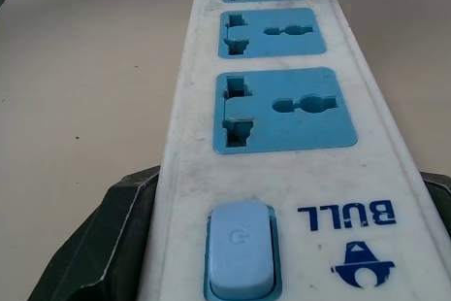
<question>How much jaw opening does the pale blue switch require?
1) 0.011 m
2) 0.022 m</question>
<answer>1) 0.011 m</answer>
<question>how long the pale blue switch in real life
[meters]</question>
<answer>0.017 m</answer>
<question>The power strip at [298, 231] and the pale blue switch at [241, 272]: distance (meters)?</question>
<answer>0.013 m</answer>
